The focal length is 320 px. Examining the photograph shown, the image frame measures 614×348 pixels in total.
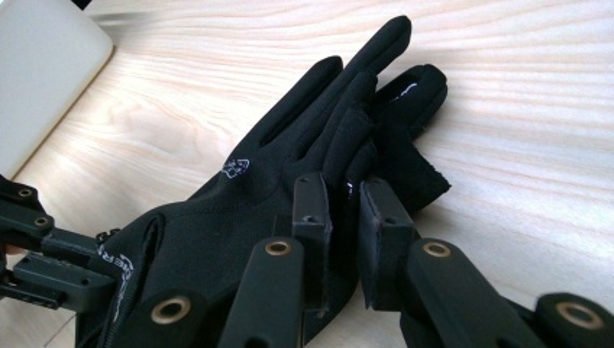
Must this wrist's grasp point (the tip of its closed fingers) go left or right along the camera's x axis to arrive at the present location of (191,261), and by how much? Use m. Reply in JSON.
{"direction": "left", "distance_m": 0.048}

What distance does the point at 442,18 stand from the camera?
174 mm

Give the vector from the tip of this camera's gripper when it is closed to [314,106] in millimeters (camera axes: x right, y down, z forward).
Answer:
(-5, -36, 25)

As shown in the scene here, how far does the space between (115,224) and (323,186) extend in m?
0.19

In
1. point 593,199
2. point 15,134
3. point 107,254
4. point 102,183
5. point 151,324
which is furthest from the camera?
point 15,134

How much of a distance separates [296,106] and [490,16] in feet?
0.37

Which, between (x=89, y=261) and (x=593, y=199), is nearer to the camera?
(x=593, y=199)

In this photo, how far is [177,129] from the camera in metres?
0.24

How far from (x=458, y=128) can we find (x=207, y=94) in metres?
0.18

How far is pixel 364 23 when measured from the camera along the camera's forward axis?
200mm

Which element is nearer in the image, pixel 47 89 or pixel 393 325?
pixel 393 325

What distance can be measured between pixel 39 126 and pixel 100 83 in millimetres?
75

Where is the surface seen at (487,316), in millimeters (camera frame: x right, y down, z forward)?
(29, 23, 49)

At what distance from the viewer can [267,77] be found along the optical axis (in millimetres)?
220

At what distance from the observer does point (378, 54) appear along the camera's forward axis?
13.0cm

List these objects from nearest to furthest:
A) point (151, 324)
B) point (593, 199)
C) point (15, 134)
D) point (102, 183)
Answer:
point (151, 324), point (593, 199), point (102, 183), point (15, 134)

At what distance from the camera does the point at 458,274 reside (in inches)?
2.36

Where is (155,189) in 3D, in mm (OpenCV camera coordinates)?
(-105, 11, 218)

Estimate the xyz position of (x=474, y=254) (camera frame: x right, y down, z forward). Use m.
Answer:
(0.062, 0.030, 0.115)

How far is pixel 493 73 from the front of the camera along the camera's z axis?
0.477 feet

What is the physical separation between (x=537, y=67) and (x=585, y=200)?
6.3 cm

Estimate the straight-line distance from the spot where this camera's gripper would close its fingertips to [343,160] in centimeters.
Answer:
1.8

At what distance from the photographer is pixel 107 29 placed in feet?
1.41

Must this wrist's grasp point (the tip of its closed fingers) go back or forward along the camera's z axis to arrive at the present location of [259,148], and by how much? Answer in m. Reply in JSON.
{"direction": "forward", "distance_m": 0.027}

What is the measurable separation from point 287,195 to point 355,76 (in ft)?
0.17

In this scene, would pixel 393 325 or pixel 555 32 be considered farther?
pixel 555 32

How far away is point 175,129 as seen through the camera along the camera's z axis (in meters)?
0.24
